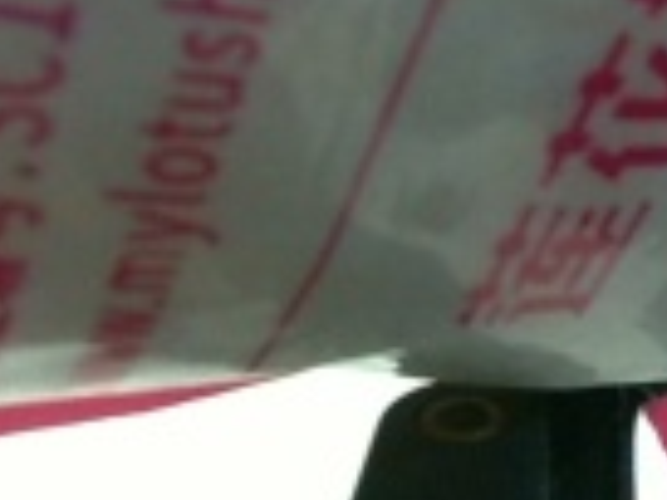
camera-to-point at (630, 120) distance - 5.7 cm
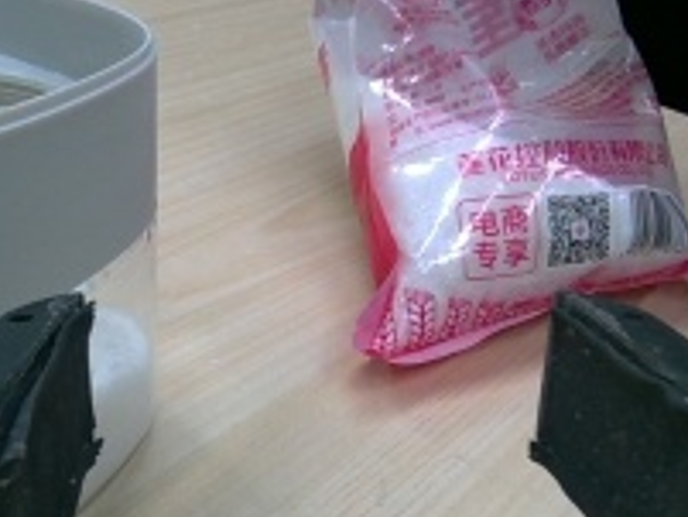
camera-to-point at (42, 481) distance - 7.4 cm
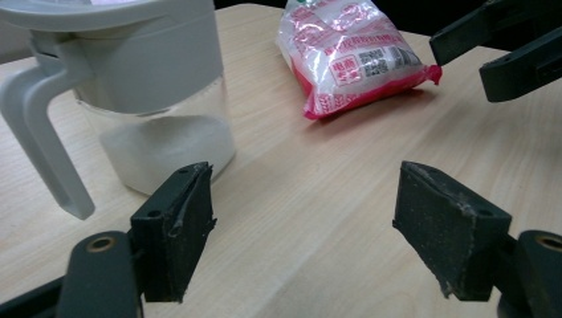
camera-to-point at (522, 154) distance - 21.7 cm
